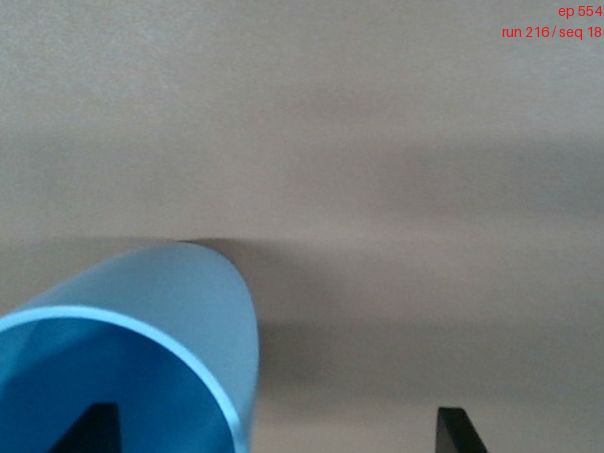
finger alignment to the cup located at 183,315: left 0.02 m, then up 0.04 m
